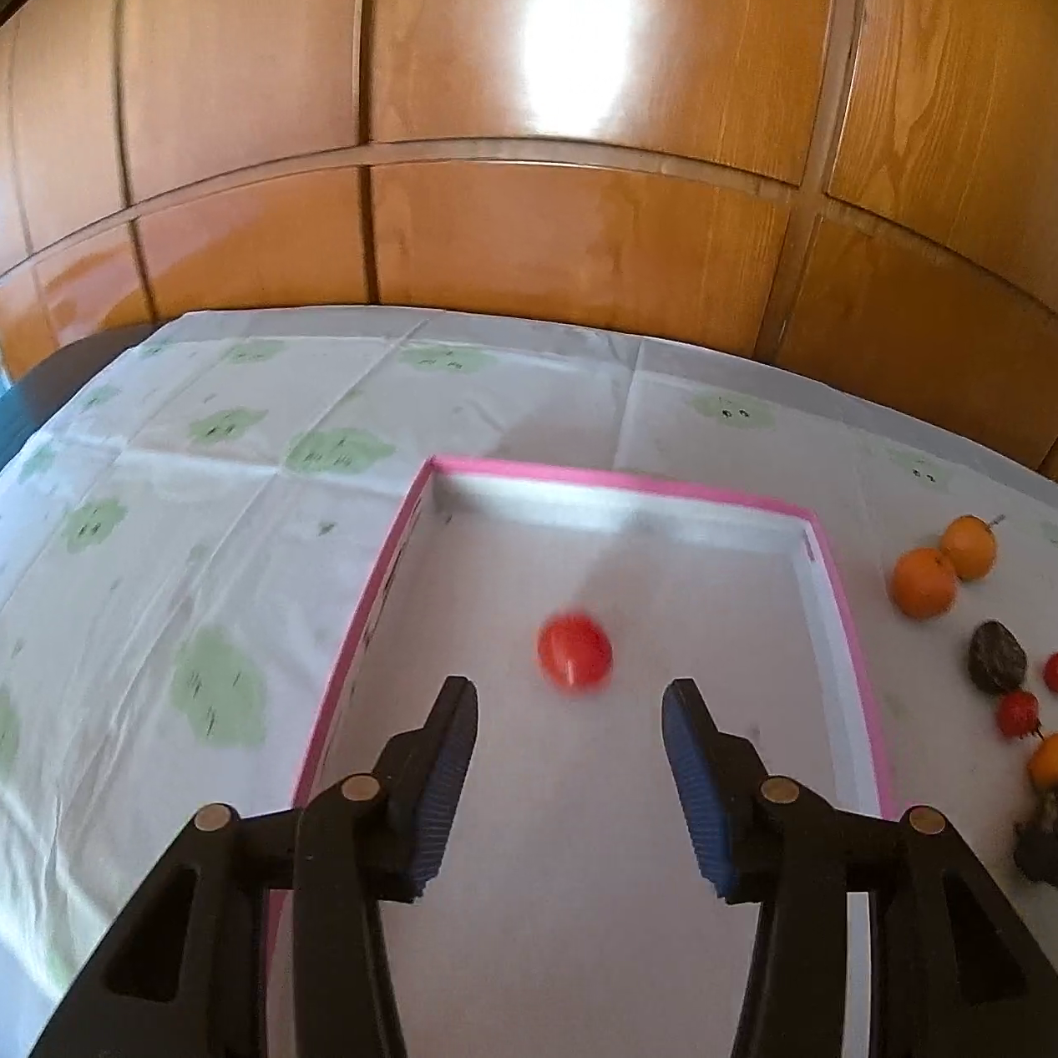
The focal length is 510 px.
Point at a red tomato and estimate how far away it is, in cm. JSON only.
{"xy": [573, 645], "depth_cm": 17.5}
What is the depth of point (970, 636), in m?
0.227
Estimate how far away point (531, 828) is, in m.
0.152
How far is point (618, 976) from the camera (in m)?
0.119
